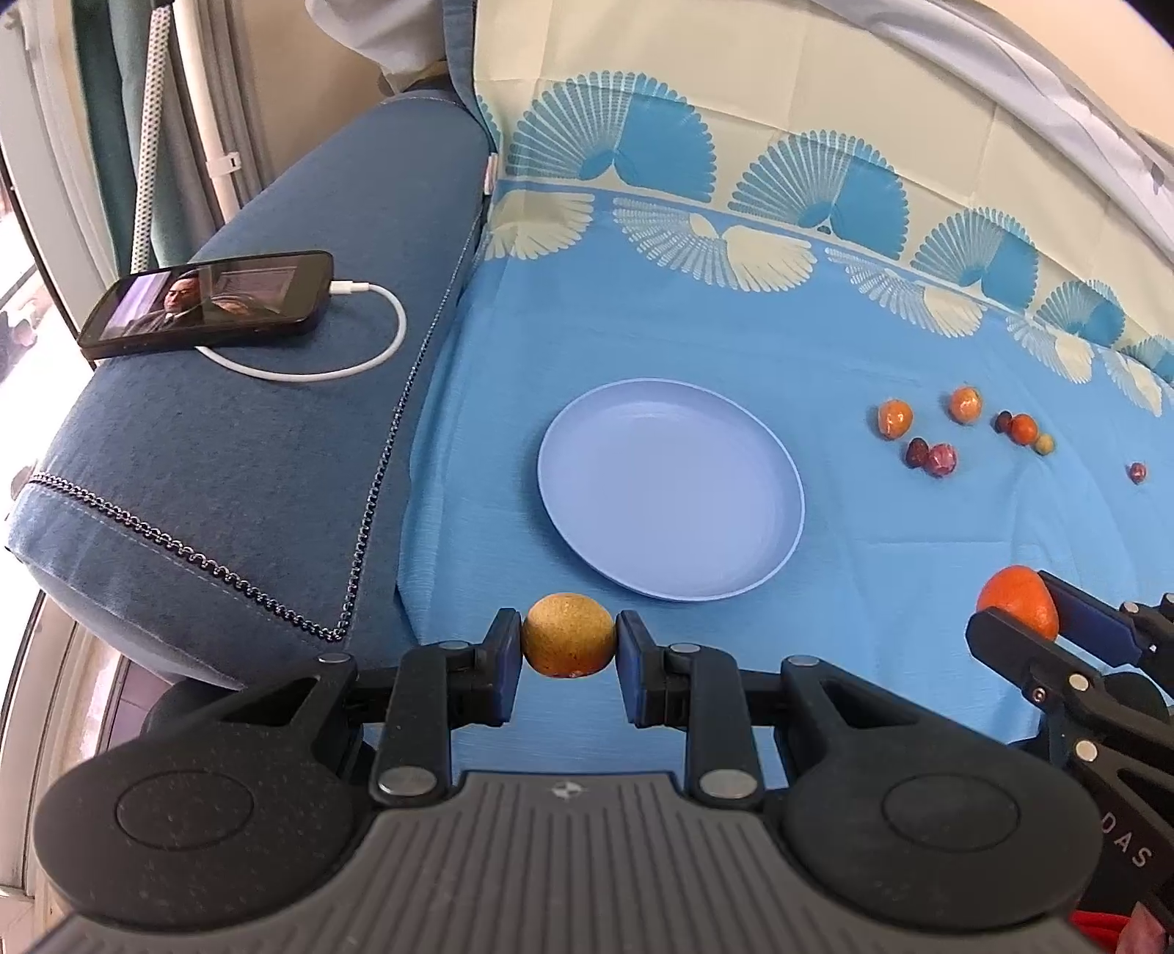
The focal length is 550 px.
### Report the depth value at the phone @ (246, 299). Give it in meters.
About 0.253 meters from the camera.

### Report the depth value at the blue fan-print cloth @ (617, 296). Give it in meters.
About 0.560 meters from the camera.

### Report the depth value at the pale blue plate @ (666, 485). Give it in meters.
About 0.408 meters from the camera.

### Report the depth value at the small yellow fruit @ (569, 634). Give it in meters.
About 0.134 meters from the camera.

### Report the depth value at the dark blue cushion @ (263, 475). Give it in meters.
About 0.234 meters from the camera.

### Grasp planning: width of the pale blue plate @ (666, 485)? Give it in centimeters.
Something like 19.9 centimeters.

